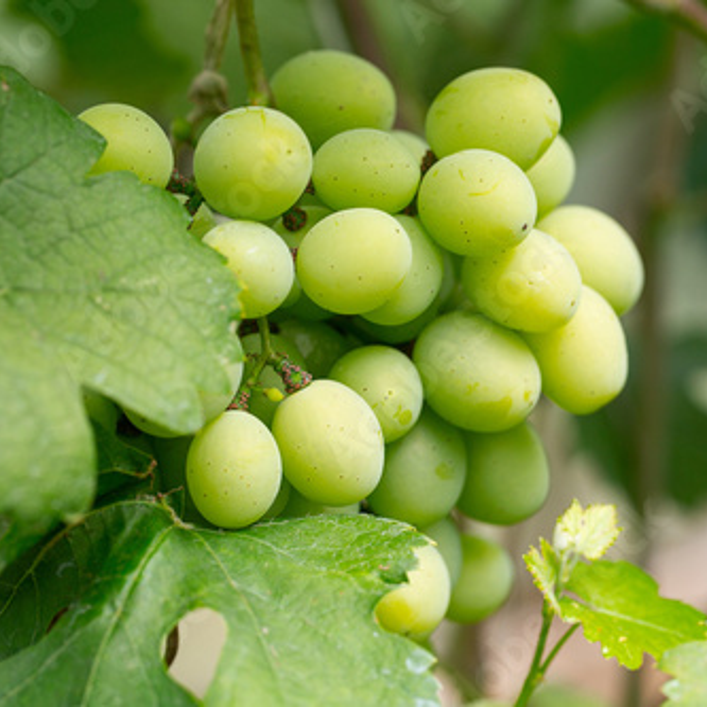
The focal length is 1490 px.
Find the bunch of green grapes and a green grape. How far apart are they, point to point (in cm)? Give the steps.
Bunch of green grapes: pixel (393, 311), depth ≈ 21.3 cm
Green grape: pixel (495, 115), depth ≈ 21.9 cm
Difference across the image ≈ 3.2 cm
Depth difference = 21.9 - 21.3 = 0.6 cm
Straight-line distance = sqrt(difference across the image^2 + depth difference^2) = sqrt(3.2^2 + 0.6^2) = 3.3 cm
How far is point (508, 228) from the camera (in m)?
0.210
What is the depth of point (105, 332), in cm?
18.3
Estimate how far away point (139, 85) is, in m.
0.387
